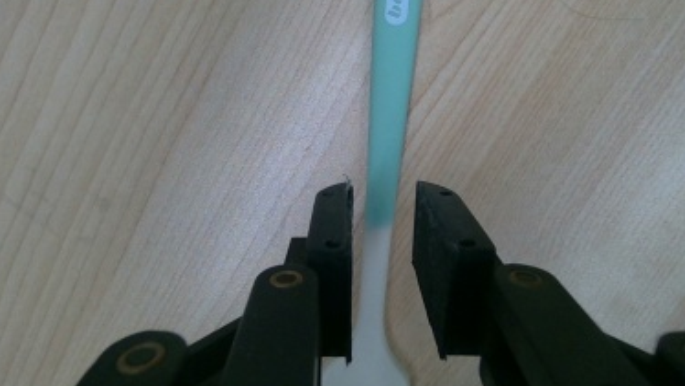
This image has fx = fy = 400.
Operator: Along the viewing direction, how far away is point (445, 207) in centimetres? Number only.
Robot: 8.9
Operator: Farther one, point (22, 211) or the slim teal-and-white plastic utensil at (392, 112)?
Robot: point (22, 211)
Operator: If you stretched a string from point (445, 207) straight to point (380, 77), how long would it be in centimetres? Number only.
Robot: 5.8
Operator: please estimate depth for point (389, 125)
I need it in centimetres. Number only.
Robot: 13.1
Operator: camera to point (380, 77) distance pls
I need it in centimetres. Number only.
Robot: 12.9
Operator: How far is point (647, 341) from where the picture was taken in centimetres? Number only.
Robot: 13.1
Operator: In three-dimensional space, how far apart are point (389, 125) and the slim teal-and-white plastic utensil at (392, 112) in centimetres? Number only.
Robot: 0.4
Operator: Tell me the distance between the camera and point (598, 218). I need it in centimetres. Number only.
Robot: 13.0
